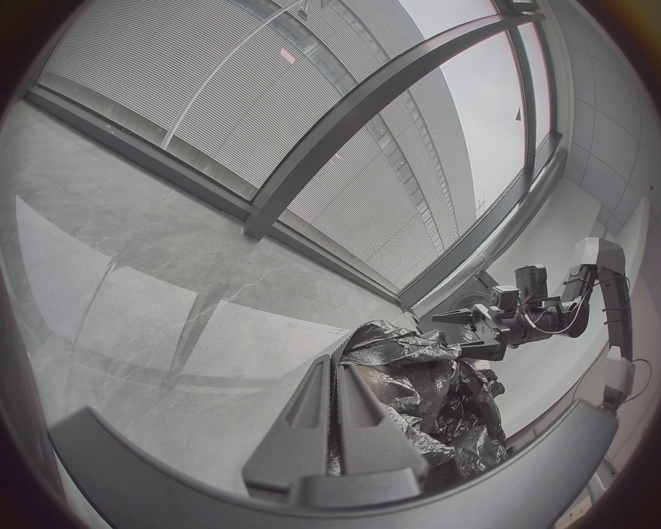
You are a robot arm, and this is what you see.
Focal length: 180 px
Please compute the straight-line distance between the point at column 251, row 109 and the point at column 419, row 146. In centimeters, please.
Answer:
Approximately 71.5cm.
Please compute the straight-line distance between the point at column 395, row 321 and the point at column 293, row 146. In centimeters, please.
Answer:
Approximately 116.7cm.
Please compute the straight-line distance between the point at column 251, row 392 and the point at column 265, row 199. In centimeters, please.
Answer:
Approximately 52.6cm.
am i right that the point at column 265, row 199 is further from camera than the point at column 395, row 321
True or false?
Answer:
false
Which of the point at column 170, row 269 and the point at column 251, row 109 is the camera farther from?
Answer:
The point at column 251, row 109, I'd say.
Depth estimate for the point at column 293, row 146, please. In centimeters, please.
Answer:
54.9cm from the camera.
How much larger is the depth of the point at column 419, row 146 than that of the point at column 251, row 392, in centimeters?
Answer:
Roughly 43.4cm.
